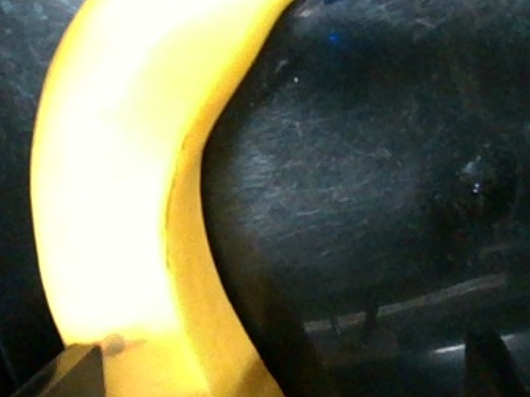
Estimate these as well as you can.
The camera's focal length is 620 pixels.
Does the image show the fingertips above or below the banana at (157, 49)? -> below
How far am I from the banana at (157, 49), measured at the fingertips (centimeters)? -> ~8.6 centimeters
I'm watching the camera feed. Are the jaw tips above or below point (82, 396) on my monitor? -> above
